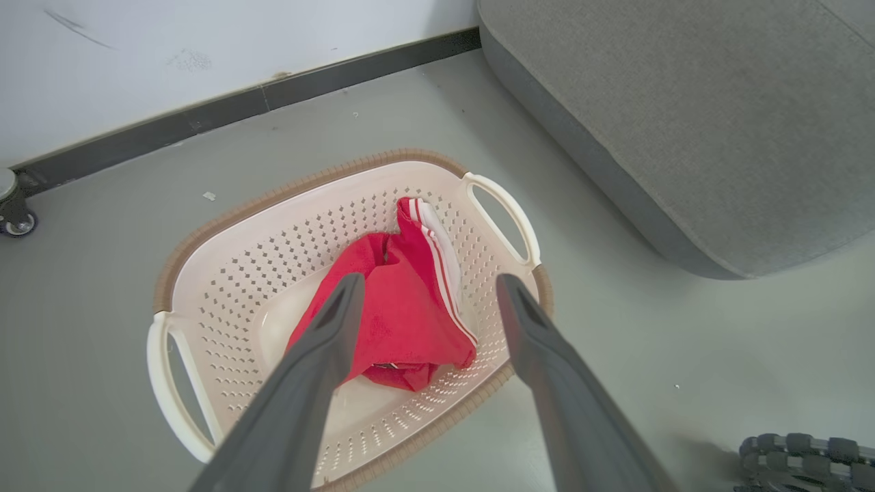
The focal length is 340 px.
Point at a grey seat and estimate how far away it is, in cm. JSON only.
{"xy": [684, 123], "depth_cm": 35.6}
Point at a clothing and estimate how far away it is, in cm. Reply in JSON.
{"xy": [400, 310], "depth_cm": 32.9}
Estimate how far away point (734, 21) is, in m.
0.292
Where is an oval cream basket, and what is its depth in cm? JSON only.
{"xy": [286, 194], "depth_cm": 29.5}
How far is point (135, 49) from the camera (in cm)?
36.2
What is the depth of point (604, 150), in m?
0.462
